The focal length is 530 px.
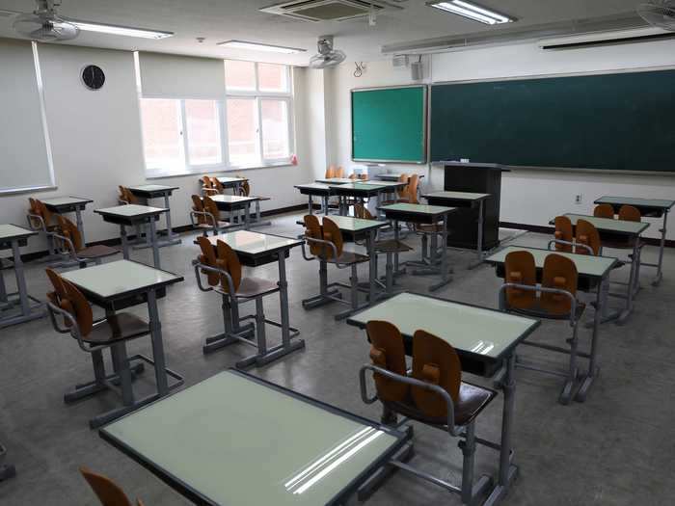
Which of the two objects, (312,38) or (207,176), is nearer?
(312,38)

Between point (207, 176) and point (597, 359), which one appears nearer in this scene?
point (597, 359)

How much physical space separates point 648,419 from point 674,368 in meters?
0.81

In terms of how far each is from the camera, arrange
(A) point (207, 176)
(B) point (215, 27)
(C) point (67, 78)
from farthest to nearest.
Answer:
(A) point (207, 176) > (C) point (67, 78) > (B) point (215, 27)

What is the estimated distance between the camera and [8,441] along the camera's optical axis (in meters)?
2.89

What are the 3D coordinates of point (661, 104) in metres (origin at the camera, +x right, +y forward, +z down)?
(4.09, 6.69, -1.88)

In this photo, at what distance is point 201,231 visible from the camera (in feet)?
28.6

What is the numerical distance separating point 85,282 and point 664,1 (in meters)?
4.12

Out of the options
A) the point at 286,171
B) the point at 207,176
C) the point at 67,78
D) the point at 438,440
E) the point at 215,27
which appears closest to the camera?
the point at 438,440

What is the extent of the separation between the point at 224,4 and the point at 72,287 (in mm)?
3115

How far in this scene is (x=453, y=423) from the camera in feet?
6.30

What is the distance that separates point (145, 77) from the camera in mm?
7973

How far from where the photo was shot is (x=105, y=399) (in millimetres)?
3314

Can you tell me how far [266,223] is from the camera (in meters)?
8.94

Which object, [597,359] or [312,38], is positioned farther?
[312,38]

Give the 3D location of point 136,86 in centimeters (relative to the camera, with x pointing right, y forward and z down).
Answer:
(-299, 786, -248)

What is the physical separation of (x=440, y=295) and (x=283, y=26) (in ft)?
11.3

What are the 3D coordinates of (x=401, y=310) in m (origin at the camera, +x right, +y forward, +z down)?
(0.30, 2.46, 0.27)

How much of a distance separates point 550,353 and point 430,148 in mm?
5653

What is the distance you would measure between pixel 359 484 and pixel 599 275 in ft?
7.52

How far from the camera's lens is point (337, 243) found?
443cm

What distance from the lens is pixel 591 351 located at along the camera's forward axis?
3.33 m

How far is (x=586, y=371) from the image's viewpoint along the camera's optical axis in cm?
348
